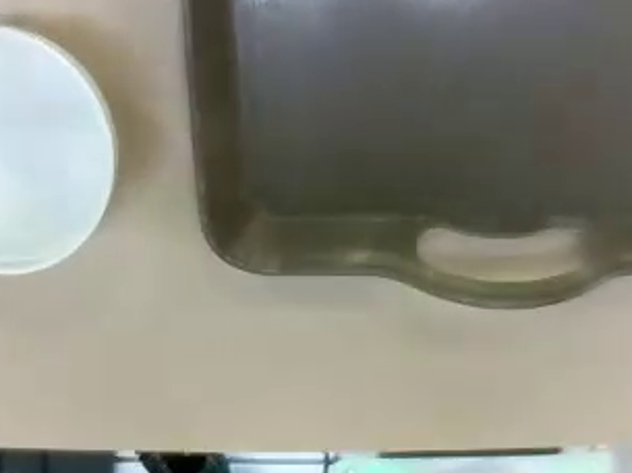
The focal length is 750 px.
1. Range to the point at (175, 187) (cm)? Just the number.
35.8
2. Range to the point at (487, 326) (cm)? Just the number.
38.7
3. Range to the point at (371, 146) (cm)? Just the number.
34.8
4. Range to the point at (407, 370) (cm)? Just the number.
39.6
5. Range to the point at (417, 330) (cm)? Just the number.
38.7
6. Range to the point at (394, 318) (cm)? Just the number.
38.5
